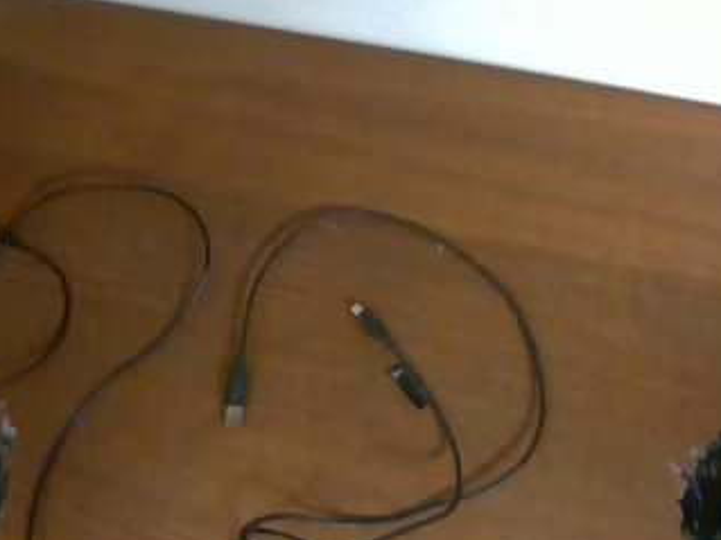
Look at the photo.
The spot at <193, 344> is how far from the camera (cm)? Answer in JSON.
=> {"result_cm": 53.7}
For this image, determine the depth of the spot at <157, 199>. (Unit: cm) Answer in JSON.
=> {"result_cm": 57.4}
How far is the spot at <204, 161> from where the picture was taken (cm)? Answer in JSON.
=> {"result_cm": 58.3}
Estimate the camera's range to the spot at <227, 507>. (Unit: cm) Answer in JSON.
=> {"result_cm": 50.2}
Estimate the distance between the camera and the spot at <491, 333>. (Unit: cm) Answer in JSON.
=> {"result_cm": 53.3}
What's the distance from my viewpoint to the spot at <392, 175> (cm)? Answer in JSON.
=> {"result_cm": 57.5}
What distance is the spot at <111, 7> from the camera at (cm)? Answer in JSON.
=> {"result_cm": 63.4}
